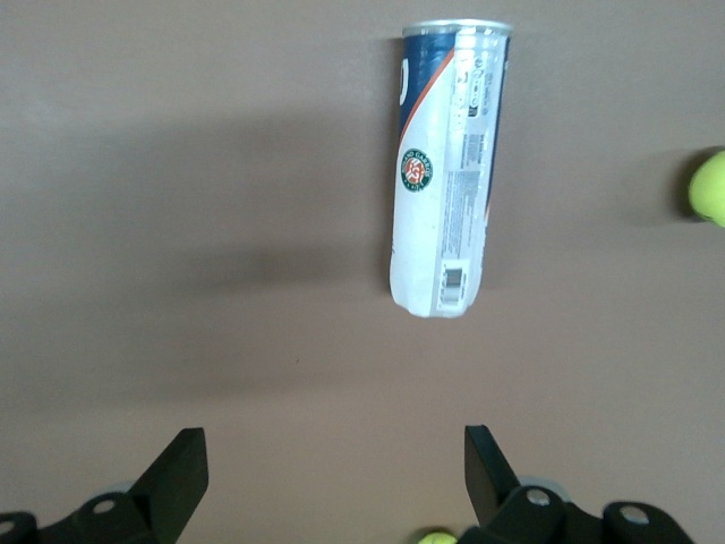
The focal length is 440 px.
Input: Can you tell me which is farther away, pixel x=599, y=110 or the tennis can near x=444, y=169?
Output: pixel x=599, y=110
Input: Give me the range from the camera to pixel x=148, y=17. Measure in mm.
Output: 320 mm
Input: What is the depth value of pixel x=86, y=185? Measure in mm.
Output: 365 mm
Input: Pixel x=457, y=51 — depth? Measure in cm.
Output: 27.2 cm
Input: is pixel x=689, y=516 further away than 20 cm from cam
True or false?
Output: true
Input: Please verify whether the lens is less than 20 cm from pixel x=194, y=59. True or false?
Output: false
